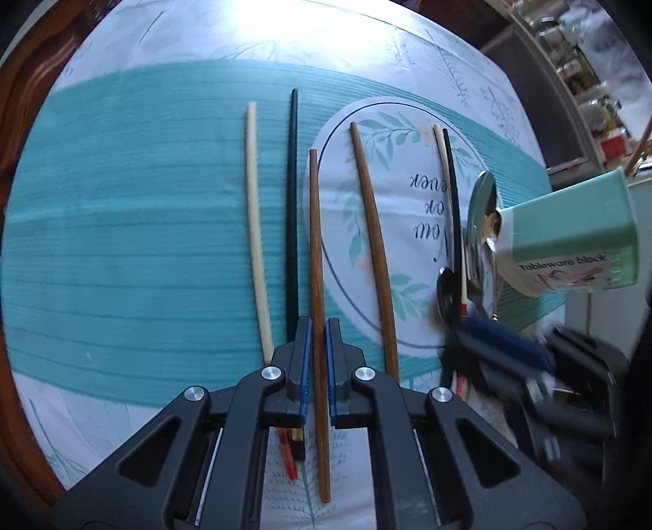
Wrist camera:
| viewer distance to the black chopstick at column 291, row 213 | 5 in. |
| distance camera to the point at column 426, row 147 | 7 in. |
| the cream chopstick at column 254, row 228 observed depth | 5 in. |
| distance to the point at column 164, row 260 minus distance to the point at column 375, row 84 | -2 in. |
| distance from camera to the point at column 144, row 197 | 4 in. |
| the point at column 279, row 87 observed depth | 6 in. |
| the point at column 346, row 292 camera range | 6 in. |
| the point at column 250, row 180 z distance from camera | 5 in. |
